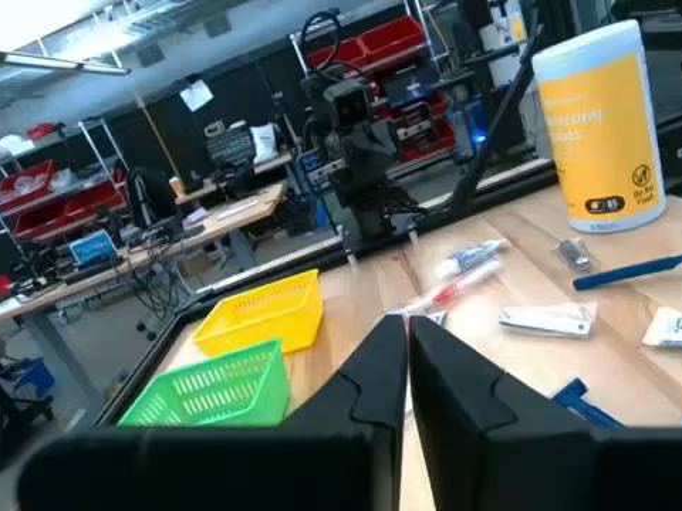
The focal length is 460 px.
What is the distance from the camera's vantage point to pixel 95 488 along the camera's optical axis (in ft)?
0.120

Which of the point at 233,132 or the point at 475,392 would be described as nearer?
the point at 475,392

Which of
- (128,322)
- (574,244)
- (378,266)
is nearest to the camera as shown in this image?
(574,244)

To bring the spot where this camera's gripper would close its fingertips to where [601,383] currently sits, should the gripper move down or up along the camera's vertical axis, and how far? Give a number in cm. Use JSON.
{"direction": "down", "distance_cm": 7.2}

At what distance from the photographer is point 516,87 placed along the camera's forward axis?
2.245ft

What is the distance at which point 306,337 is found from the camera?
541 mm

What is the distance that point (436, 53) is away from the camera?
13.286 ft

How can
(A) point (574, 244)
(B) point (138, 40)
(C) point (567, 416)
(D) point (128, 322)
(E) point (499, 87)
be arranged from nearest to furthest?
(C) point (567, 416) < (A) point (574, 244) < (E) point (499, 87) < (D) point (128, 322) < (B) point (138, 40)

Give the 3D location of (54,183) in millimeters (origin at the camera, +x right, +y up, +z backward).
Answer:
(-2815, 707, -4660)

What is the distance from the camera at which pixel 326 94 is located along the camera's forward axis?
23.13 inches

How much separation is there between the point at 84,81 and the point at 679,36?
5.210m

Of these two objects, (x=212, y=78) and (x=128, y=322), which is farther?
(x=212, y=78)

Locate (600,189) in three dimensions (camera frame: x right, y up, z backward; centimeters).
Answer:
(28.9, 7.4, -49.5)

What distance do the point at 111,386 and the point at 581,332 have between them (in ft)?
10.596

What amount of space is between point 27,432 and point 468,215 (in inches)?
124.95

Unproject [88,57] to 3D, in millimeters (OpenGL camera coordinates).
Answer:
(-2377, 1872, -4455)

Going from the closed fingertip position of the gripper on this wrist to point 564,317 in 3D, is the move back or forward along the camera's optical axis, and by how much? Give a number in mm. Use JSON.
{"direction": "forward", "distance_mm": 286}

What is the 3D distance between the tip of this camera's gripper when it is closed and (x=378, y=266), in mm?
598

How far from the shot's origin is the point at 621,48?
43.8 cm

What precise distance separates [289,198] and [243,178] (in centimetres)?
161.1

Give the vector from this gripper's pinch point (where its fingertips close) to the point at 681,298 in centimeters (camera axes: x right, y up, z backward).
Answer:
(26.5, -1.6, -25.3)

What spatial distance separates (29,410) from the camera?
2905 mm

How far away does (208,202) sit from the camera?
4.330 metres

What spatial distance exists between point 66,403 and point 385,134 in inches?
128.97

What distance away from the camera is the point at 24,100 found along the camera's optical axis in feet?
15.329
